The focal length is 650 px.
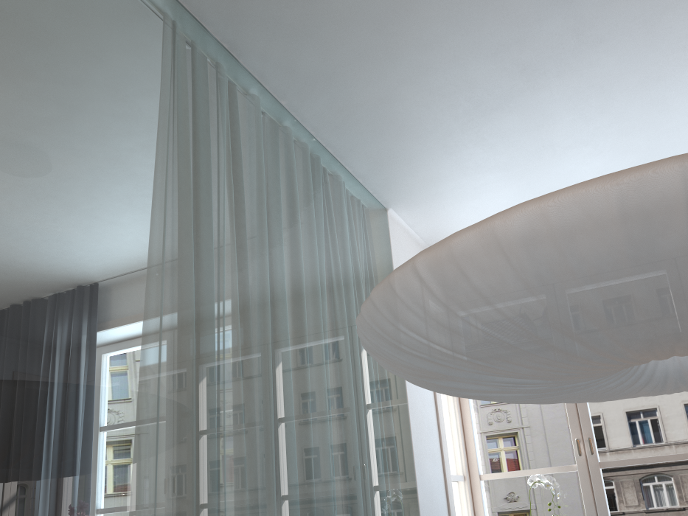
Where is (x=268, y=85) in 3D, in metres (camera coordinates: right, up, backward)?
(-0.29, 0.66, -2.56)

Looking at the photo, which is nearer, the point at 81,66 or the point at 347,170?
the point at 81,66

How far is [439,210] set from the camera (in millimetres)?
3673

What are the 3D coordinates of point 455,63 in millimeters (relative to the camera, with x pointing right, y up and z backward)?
(422, 733, -2520)

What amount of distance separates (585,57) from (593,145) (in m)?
0.71

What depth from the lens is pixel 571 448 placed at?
55.6m

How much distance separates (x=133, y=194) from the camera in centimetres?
170

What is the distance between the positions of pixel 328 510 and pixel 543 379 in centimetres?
111

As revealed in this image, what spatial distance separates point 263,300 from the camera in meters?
2.17

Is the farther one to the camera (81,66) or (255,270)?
(255,270)

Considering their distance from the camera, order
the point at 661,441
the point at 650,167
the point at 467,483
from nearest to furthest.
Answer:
the point at 650,167 → the point at 467,483 → the point at 661,441

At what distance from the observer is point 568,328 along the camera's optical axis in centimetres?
115

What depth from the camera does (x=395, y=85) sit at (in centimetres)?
261

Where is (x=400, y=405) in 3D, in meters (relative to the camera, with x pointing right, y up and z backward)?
(0.27, -0.71, -3.09)

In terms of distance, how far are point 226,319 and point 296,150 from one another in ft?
3.23

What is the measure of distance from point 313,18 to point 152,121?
0.73 meters

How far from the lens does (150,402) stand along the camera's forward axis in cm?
156

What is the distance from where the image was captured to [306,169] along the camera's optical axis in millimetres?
2741

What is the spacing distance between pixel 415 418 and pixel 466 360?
1987 mm

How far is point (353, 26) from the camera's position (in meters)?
2.30

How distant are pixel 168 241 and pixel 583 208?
3.79 feet

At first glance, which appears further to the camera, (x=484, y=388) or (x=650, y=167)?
(x=484, y=388)

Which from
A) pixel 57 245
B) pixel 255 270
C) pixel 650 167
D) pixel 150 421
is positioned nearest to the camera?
pixel 650 167
